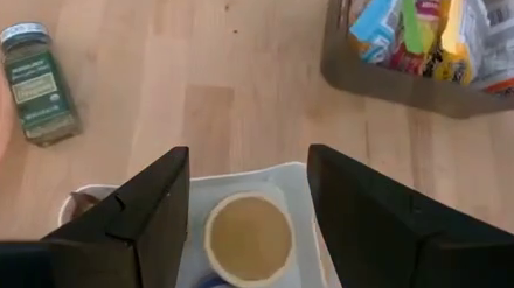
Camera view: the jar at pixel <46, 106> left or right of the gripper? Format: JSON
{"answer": "left"}
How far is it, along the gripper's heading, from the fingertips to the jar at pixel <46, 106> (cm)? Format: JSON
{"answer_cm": 19.9}
